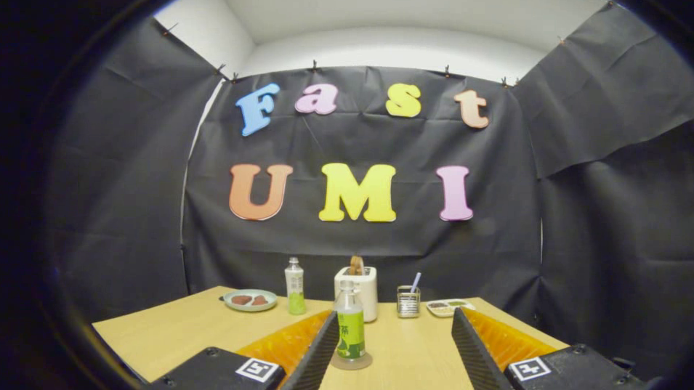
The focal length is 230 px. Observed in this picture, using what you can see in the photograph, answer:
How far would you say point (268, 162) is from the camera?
110.7 centimetres

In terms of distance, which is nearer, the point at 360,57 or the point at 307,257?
the point at 307,257

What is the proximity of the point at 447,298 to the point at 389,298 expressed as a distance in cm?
26.1

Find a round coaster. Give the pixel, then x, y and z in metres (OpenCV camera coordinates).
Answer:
(352, 363), at (-0.015, 0.399, 0.367)

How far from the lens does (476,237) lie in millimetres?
905

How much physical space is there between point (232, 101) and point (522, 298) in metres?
2.06

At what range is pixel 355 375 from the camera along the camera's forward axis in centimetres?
32.0

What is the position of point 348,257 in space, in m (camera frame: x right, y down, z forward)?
(0.000, 0.297, 0.949)

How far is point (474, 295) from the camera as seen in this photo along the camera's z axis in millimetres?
839

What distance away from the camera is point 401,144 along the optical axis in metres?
1.08

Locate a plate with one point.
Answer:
(251, 301)

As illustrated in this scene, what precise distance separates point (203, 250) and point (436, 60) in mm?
1883

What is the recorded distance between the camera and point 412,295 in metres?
0.65

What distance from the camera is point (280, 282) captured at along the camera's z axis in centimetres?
94.3

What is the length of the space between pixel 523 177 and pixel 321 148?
3.285 ft

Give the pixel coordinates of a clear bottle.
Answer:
(350,327)

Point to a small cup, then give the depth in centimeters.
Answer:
(407, 303), 64.3 centimeters

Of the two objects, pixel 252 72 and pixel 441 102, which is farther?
pixel 252 72

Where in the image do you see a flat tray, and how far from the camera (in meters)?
(448, 306), 0.652 meters

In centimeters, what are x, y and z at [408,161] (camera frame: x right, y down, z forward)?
(28.1, -18.2, 105.3)

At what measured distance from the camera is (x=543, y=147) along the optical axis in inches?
32.39

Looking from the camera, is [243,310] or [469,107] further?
[469,107]

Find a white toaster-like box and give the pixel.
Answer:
(357, 291)
